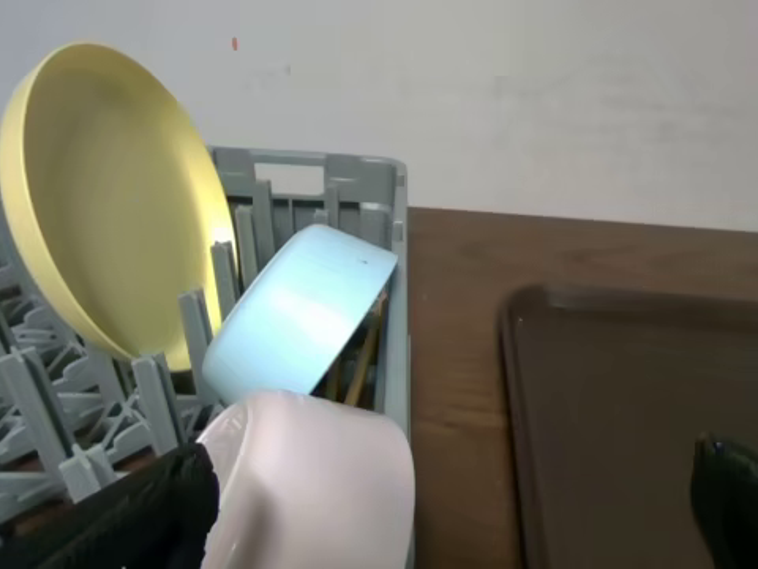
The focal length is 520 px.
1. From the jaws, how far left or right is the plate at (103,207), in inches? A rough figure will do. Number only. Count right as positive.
-8
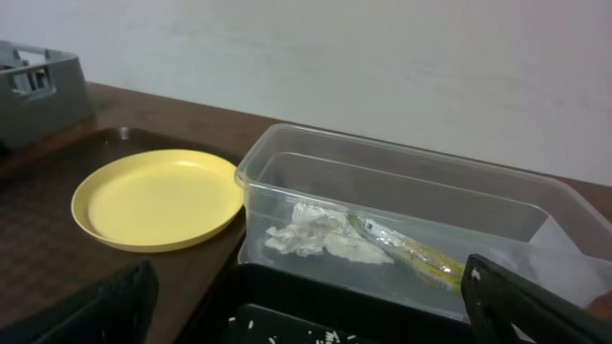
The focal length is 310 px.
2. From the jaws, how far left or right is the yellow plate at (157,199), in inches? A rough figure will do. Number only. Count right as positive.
-7
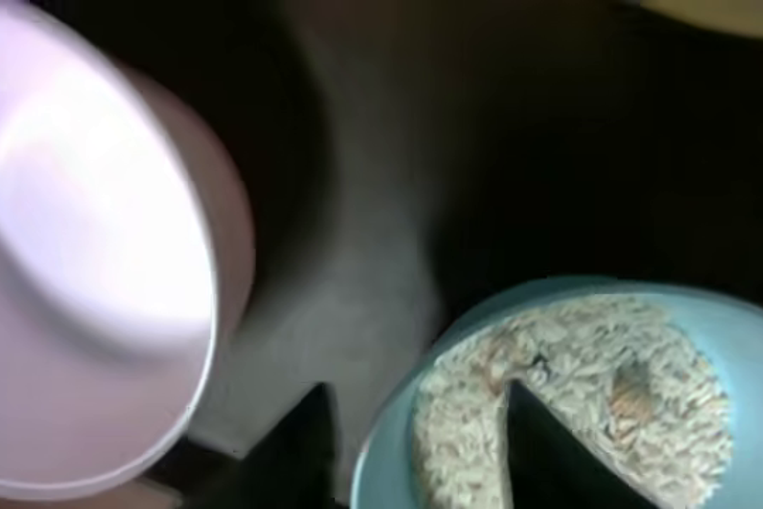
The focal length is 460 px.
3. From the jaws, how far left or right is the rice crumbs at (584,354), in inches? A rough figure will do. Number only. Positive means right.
2
